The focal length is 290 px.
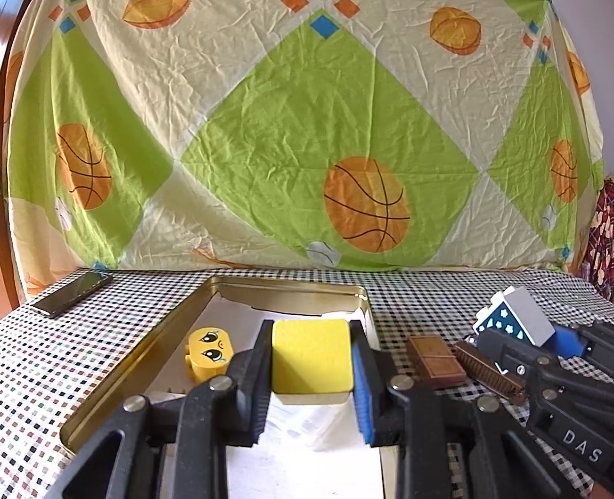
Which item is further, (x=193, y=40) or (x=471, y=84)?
(x=471, y=84)

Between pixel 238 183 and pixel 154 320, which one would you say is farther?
pixel 238 183

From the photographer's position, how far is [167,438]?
0.06m

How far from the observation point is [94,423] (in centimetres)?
12.9

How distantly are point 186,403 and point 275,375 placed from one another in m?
0.04

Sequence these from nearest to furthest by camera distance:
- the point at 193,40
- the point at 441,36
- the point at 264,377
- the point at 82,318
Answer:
the point at 264,377
the point at 82,318
the point at 193,40
the point at 441,36

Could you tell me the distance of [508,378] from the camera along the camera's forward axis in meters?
0.20

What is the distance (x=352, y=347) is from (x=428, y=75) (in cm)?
50.7

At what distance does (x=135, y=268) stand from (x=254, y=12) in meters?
0.49

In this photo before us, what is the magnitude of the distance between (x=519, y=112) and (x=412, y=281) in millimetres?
447

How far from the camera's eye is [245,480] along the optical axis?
13.5 centimetres

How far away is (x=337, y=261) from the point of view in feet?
1.67

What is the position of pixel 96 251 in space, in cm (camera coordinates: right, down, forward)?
(-39.3, 0.1, 43.3)

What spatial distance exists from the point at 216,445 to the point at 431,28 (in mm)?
623

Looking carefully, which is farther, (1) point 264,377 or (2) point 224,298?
(2) point 224,298

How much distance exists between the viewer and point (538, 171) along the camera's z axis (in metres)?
0.48

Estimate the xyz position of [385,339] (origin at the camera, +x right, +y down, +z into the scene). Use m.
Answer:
(0.091, 0.106, 0.317)

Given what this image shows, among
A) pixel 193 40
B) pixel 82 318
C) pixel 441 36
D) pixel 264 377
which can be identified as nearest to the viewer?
pixel 264 377

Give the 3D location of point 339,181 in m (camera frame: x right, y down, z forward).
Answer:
(0.051, -0.109, 0.449)

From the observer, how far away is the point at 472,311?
381mm

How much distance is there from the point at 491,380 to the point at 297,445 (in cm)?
18.9

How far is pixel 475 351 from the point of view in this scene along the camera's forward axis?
0.804 ft

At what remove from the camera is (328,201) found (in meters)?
0.46
